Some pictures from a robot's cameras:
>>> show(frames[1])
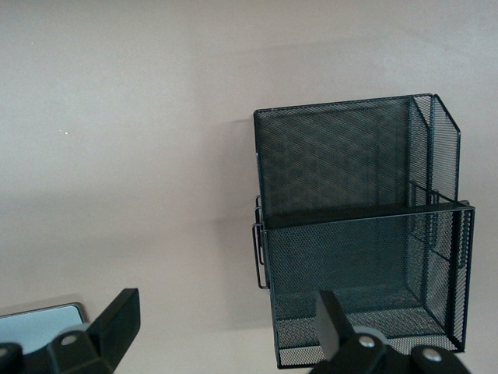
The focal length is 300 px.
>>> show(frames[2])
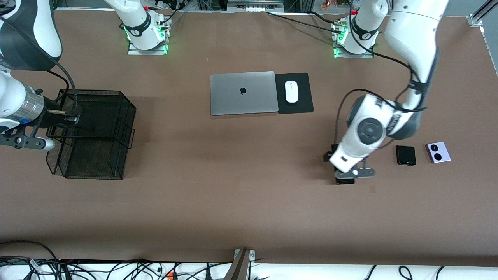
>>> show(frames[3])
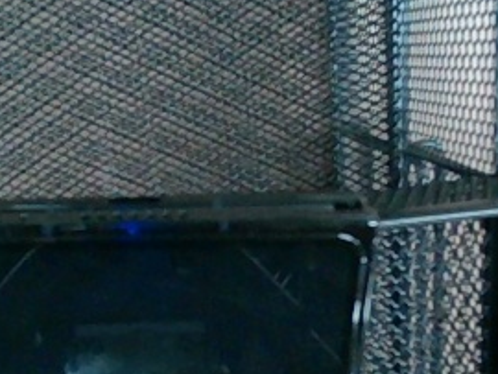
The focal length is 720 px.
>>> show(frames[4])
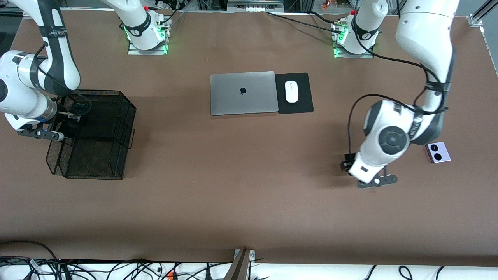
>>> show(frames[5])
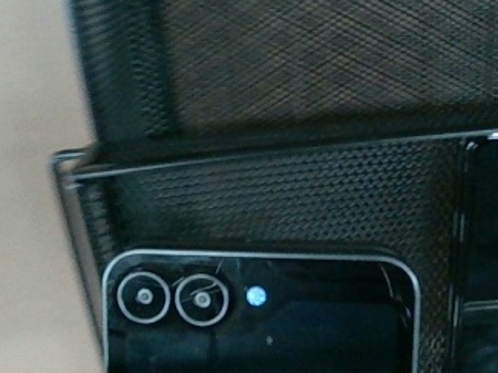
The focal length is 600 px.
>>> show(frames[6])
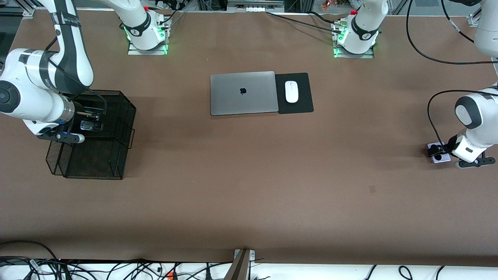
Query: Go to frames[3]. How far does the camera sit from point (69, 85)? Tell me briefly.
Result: Approximately 10.2 inches.
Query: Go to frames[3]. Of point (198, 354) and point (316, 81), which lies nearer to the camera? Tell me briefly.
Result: Pretty sure it's point (198, 354).
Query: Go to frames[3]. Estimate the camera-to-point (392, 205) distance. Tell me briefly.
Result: Maybe 5.5 inches.
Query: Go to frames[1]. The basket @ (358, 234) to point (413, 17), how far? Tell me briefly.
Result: Straight line: 13.3 inches.
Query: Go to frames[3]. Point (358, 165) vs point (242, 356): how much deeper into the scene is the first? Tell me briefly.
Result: Just about 6.3 inches.
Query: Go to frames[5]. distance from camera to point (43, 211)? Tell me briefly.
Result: The camera is 13.4 inches from point (43, 211).
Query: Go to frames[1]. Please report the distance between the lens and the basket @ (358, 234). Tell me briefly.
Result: About 19.5 inches from the camera.
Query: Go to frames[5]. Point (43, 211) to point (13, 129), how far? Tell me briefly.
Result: Looks like 1.9 inches.
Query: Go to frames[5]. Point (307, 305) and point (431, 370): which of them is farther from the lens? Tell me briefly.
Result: My answer is point (431, 370).
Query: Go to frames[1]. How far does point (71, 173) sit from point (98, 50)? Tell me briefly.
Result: Around 7.7 inches.
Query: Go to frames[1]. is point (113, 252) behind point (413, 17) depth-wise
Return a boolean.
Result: True
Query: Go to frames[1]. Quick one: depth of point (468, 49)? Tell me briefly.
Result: 17.6 inches, roughly.
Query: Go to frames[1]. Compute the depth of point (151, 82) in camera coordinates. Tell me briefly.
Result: It's roughly 17.9 inches from the lens.
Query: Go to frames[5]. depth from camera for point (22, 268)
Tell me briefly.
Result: I'd say 13.9 inches.
